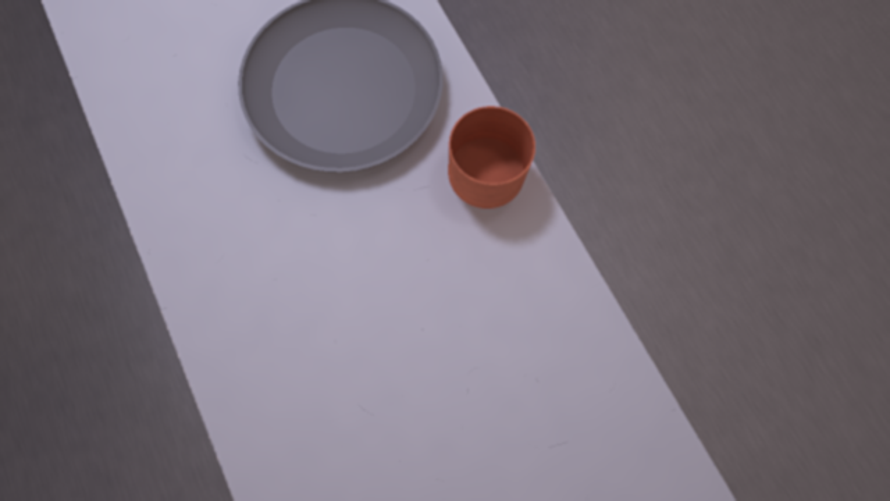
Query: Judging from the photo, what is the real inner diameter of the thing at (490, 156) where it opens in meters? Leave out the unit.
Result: 0.100
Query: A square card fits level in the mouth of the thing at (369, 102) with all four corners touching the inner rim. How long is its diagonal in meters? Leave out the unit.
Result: 0.262
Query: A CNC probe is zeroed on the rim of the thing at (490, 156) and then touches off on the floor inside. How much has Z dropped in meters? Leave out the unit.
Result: 0.078
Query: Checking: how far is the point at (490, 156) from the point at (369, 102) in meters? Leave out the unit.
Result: 0.182
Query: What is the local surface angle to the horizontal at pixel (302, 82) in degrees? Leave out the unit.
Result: 0
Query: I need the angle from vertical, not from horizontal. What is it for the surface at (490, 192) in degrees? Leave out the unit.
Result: 1
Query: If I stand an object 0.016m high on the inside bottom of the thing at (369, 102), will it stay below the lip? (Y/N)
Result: Y.
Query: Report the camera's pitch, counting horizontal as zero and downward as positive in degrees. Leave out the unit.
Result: 73
